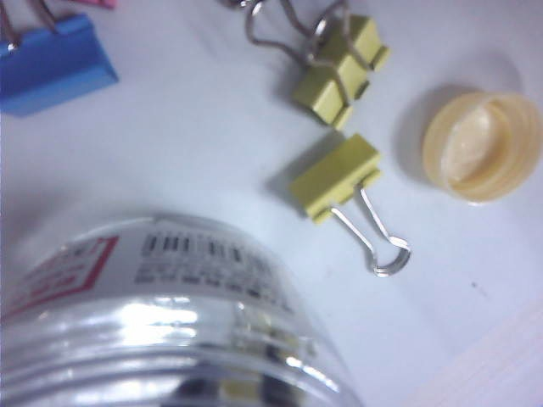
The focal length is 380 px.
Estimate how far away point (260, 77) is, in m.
0.104
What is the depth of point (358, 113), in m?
0.113
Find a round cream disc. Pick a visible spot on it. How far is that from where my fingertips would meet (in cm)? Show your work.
Where the fingertips would meet: at (241, 358), depth ≈ 9.5 cm
Round cream disc: at (484, 147), depth ≈ 12.0 cm
Forward = object depth − fingertip depth = 12.0 − 9.5 = 2.5 cm
Right of the fingertips ≈ 7.3 cm
Down from the fingertips ≈ -5.6 cm
Distance = √(forward² + right² + down²) = √(2.5² + 7.3² + (-5.6)²) = 9.5 cm
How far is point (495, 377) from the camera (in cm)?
15.7
